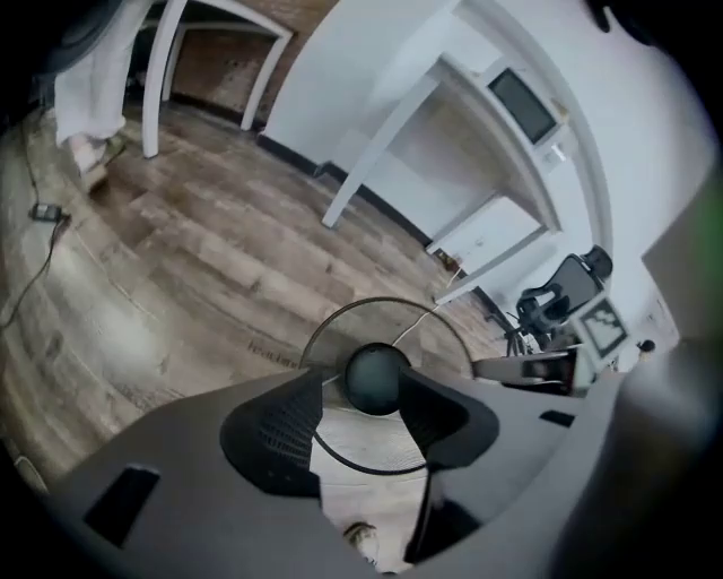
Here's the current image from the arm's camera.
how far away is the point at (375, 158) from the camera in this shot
Around 503mm.
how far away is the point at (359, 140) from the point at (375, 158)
Around 579mm.
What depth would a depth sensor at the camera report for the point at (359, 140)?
Around 854mm.
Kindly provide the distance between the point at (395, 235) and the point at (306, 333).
Around 901mm.
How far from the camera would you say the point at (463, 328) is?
Around 1021mm.
